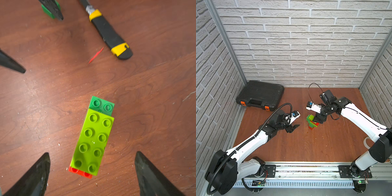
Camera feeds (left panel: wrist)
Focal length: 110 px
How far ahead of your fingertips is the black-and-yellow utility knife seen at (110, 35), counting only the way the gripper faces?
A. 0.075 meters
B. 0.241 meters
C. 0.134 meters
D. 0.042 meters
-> B
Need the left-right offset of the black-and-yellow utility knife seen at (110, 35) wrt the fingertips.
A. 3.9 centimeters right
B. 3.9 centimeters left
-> A
